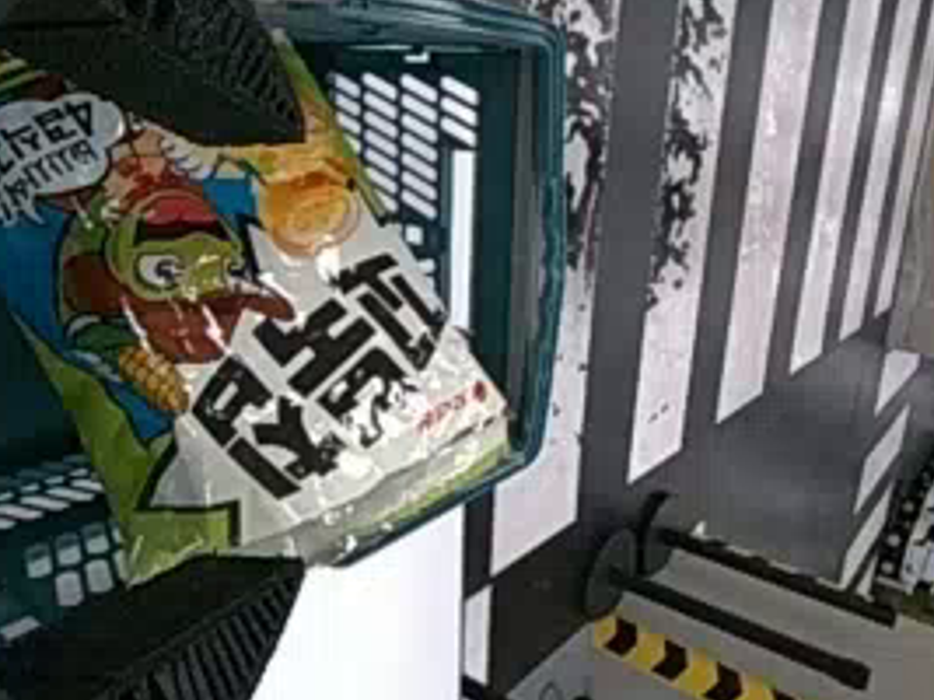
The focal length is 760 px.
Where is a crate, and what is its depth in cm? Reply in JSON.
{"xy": [439, 64], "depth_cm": 34.7}
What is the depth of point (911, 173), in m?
5.525
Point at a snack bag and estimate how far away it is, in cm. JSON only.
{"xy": [285, 400], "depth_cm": 25.9}
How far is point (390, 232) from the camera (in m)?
0.322
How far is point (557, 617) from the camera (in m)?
2.420
